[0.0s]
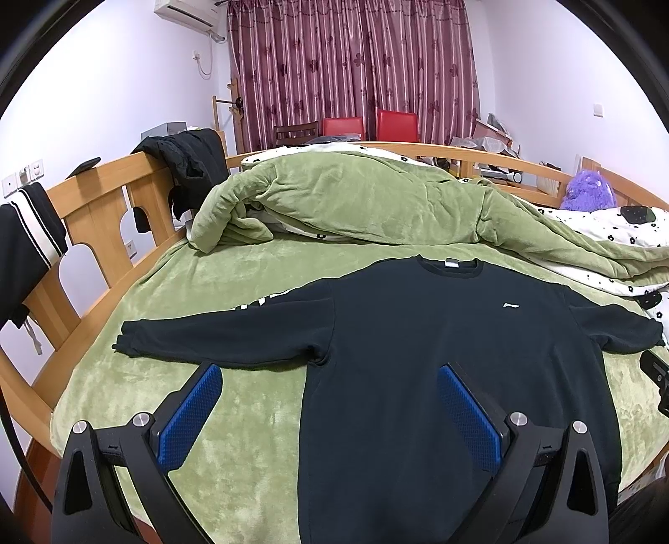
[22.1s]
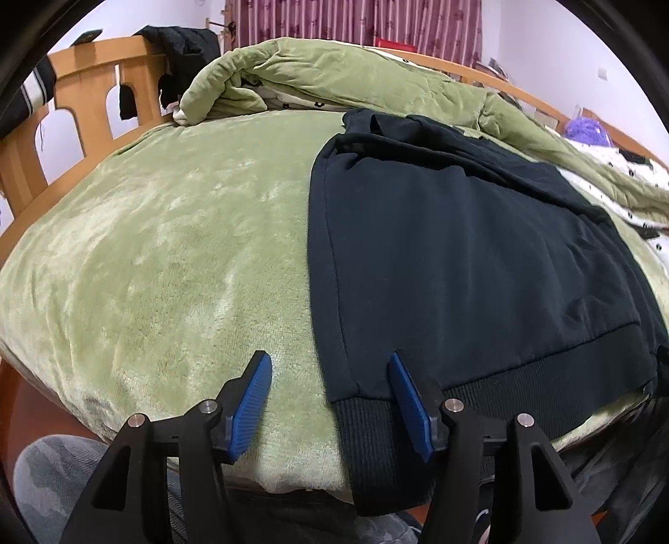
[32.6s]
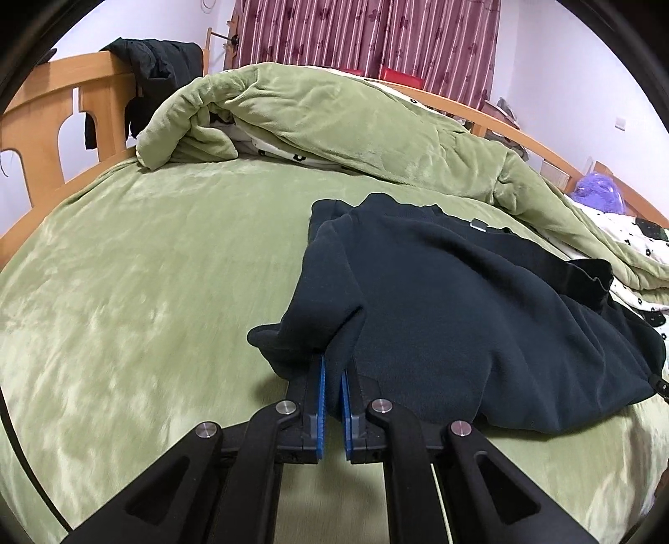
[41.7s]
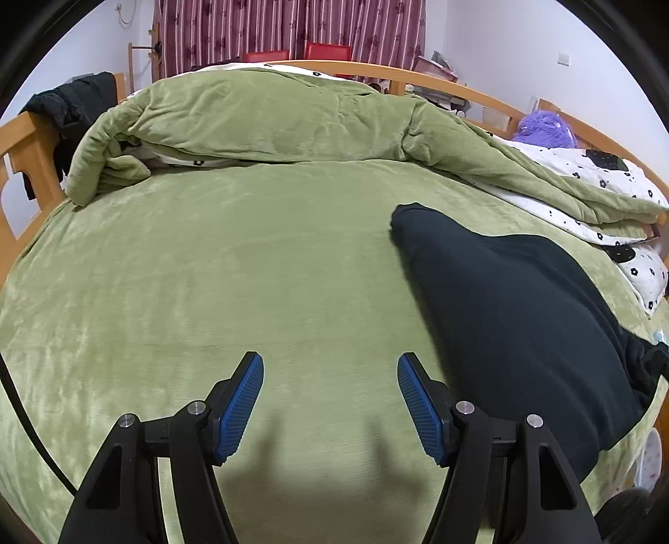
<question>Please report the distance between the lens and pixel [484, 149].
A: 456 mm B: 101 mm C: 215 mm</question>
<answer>A</answer>
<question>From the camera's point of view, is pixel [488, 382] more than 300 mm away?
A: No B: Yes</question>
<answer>A</answer>
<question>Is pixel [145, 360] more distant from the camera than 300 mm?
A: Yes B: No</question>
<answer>B</answer>
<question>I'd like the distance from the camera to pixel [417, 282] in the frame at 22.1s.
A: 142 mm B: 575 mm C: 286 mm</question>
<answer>A</answer>
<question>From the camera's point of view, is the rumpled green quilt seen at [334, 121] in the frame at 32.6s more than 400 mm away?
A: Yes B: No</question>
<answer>A</answer>
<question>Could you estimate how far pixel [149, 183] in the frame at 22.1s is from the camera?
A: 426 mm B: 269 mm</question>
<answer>B</answer>
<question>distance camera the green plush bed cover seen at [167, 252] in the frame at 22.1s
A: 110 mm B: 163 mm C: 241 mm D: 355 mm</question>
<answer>B</answer>
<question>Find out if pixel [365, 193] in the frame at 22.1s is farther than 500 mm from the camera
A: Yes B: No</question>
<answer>B</answer>
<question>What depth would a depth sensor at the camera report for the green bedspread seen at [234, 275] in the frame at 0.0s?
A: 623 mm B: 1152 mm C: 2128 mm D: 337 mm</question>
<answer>A</answer>
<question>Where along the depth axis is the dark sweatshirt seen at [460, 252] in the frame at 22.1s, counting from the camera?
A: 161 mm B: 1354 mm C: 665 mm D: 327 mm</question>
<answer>A</answer>
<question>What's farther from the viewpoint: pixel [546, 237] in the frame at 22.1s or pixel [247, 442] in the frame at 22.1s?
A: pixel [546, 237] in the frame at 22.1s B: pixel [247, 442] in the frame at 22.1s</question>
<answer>A</answer>
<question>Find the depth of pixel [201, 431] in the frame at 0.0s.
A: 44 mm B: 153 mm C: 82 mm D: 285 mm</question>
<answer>D</answer>
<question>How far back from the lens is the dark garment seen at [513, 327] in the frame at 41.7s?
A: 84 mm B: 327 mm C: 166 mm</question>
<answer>C</answer>
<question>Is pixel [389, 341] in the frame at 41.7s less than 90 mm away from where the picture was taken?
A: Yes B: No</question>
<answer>B</answer>
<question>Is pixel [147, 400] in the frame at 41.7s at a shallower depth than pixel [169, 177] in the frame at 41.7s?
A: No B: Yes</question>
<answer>B</answer>
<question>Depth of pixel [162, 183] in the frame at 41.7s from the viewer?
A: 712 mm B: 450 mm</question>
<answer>B</answer>
